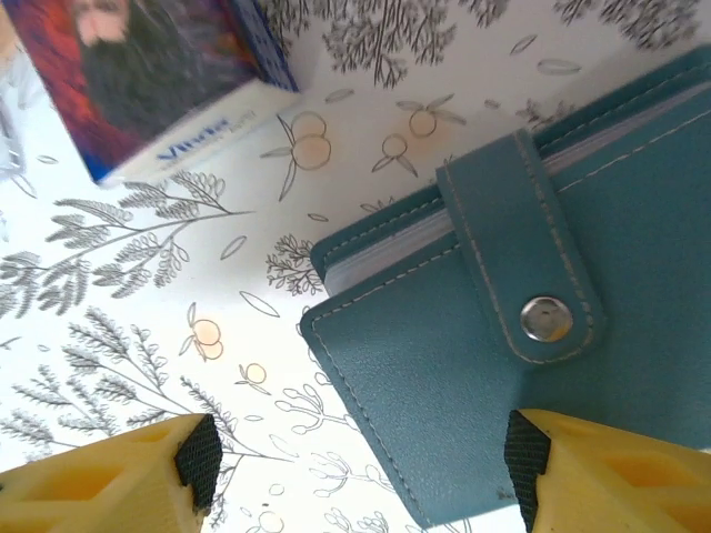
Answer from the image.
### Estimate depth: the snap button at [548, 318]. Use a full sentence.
Along the camera's viewing axis, the snap button at [548, 318] is 7.8 cm out.

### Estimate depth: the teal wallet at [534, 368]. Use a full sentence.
Along the camera's viewing axis, the teal wallet at [534, 368] is 8.6 cm out.

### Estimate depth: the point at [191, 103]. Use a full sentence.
Along the camera's viewing axis, the point at [191, 103] is 9.2 cm out.

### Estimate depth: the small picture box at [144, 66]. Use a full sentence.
Along the camera's viewing axis, the small picture box at [144, 66] is 9.3 cm out.

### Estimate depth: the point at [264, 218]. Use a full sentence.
Along the camera's viewing axis, the point at [264, 218] is 12.5 cm out.

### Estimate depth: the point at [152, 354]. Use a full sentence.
Along the camera's viewing axis, the point at [152, 354] is 14.4 cm out.

